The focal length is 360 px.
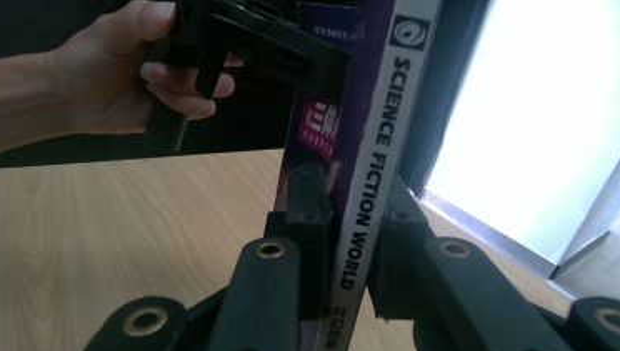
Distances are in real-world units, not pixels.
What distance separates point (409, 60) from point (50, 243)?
15.36 inches

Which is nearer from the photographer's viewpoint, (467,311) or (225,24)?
(467,311)

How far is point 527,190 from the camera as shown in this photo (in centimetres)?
166.3

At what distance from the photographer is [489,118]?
177.0 cm

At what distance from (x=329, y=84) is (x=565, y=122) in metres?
1.747

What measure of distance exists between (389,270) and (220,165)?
51.5 cm

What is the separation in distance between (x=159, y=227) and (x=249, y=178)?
0.564 feet

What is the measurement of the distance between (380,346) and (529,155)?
1.648 m

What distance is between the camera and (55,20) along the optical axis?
3.192 feet

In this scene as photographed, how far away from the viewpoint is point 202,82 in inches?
7.10

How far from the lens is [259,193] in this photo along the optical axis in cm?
50.7

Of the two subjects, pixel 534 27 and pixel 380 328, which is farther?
pixel 534 27

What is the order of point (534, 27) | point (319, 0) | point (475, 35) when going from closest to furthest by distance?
point (319, 0), point (534, 27), point (475, 35)

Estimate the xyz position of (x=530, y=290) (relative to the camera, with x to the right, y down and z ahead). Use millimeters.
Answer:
(263, 137, 432)

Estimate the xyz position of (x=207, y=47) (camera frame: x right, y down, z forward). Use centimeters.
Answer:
(-4.9, -6.1, 17.1)

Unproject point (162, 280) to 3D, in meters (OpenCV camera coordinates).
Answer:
(-0.134, 0.095, 0.329)

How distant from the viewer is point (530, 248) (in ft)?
5.498

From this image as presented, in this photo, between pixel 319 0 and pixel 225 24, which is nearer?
pixel 225 24

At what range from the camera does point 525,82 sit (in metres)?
1.633

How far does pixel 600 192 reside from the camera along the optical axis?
4.805 feet

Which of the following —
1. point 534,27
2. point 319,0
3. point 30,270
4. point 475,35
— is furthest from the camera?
point 475,35

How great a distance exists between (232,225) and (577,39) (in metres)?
1.705

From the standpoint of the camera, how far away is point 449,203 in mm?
1971
